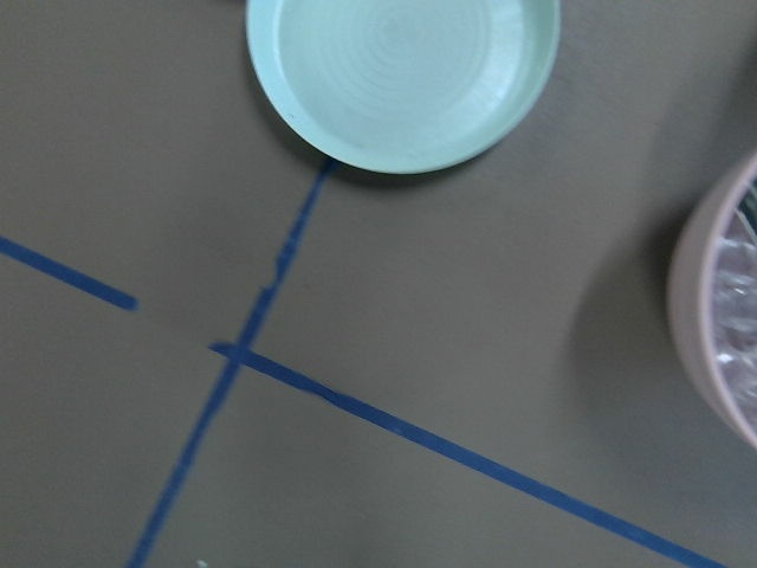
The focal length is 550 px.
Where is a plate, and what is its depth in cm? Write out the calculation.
Position in the image: (393, 85)
Opposite edges: (261, 86), (543, 86)
Span in pixels = 543 − 261 = 282 px
True span ≈ 17.1 cm
Depth = focal length × true span / span in pixels = 550 × 17.1 / 282 = 33.4 cm
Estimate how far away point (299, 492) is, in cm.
34.6
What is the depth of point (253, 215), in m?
0.345
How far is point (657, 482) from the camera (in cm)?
34.7
